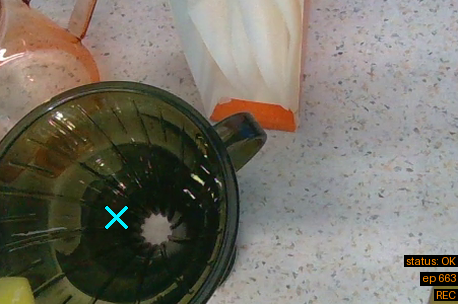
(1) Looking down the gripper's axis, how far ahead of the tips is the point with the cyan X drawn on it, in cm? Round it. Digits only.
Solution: 11
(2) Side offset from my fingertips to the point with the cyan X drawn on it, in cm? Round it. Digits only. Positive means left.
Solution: +6
